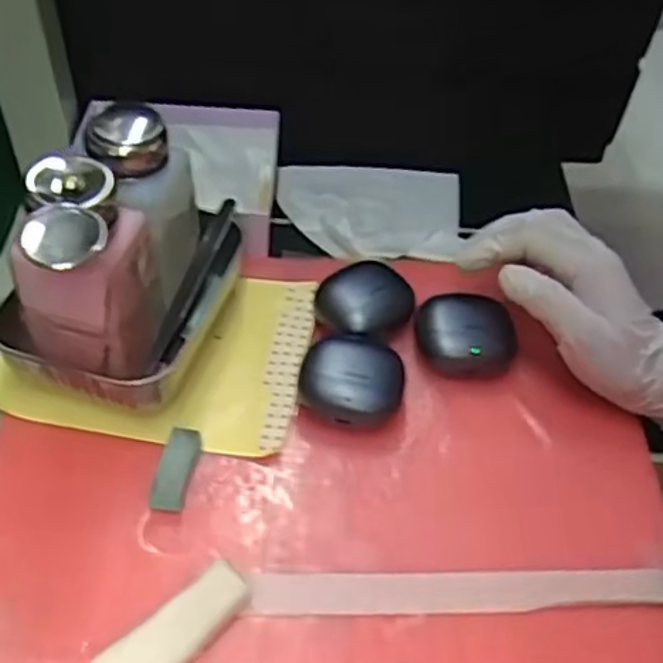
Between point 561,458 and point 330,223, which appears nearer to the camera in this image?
point 561,458

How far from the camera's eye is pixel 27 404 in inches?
16.79

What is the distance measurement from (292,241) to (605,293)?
0.21 meters

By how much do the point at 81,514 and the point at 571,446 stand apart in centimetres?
25.7

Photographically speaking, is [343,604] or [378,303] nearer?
[343,604]

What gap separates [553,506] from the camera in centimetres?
41.2

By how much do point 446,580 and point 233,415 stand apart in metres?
0.14

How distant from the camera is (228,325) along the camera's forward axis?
0.48 meters

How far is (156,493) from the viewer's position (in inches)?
15.39

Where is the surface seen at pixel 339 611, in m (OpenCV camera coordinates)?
(0.004, 0.127, 0.373)

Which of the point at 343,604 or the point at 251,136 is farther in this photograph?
the point at 251,136

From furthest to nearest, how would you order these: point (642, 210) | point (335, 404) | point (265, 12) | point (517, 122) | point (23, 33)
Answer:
point (642, 210) > point (517, 122) > point (265, 12) > point (23, 33) > point (335, 404)

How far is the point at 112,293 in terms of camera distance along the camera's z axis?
1.232 feet

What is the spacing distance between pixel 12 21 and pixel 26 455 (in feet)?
0.79

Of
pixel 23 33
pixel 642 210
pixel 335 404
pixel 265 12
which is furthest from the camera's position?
pixel 642 210

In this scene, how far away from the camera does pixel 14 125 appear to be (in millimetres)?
517

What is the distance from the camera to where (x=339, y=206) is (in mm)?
551

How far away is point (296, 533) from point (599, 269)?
0.21 meters

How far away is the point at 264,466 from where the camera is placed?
419mm

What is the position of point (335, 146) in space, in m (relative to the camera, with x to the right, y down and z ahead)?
(0.003, -0.138, 0.606)

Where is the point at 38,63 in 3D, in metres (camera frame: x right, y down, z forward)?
(-0.174, -0.160, 0.484)

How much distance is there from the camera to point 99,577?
383 mm

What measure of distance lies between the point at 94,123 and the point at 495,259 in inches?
8.64
